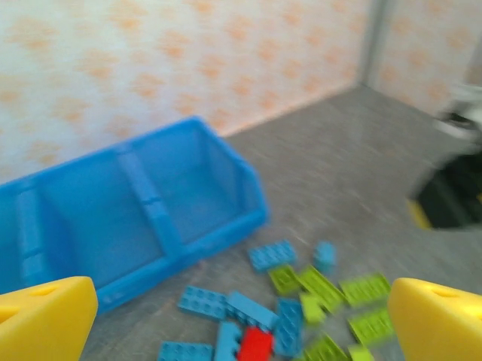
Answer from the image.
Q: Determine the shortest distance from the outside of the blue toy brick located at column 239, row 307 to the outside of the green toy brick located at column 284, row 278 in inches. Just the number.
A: 1.3
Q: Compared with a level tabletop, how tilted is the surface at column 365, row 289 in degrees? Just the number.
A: 2
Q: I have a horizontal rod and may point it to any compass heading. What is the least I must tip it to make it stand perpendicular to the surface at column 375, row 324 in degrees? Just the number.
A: 86
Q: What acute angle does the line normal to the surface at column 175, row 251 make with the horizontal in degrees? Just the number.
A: 27
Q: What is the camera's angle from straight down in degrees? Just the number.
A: 47
